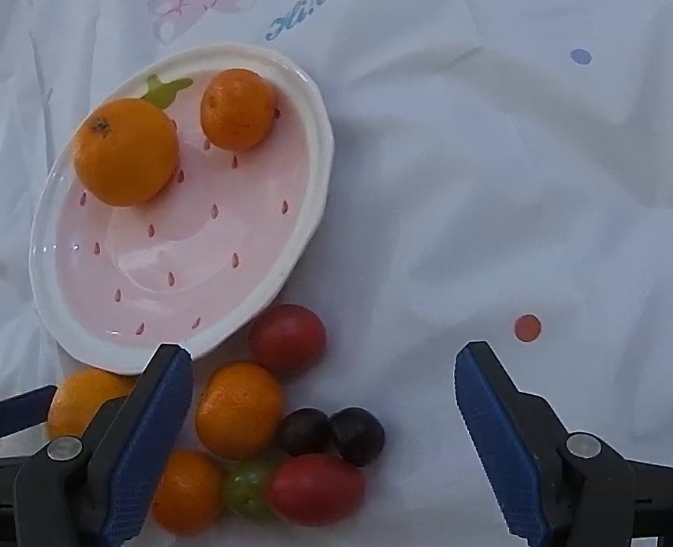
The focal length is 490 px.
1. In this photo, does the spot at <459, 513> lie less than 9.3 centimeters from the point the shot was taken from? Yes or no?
No.
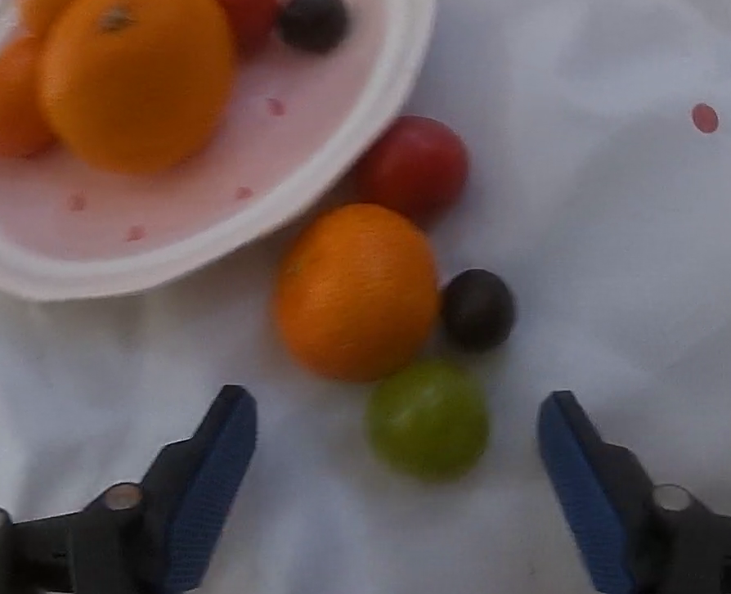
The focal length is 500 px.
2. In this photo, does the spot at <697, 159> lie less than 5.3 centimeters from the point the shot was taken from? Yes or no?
No.
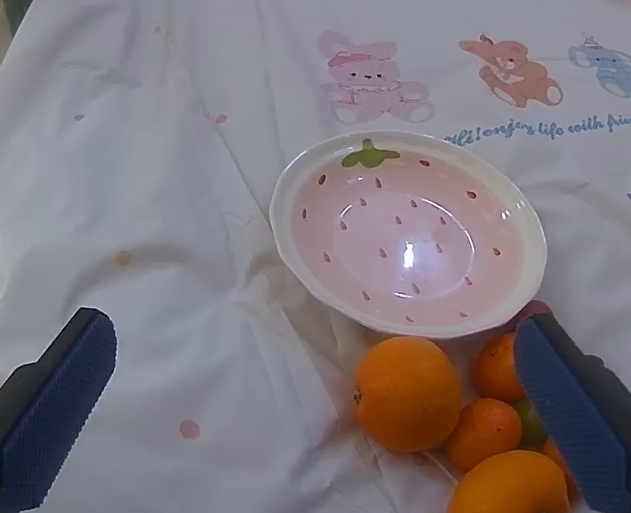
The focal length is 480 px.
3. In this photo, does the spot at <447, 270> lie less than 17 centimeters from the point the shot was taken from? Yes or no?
No.
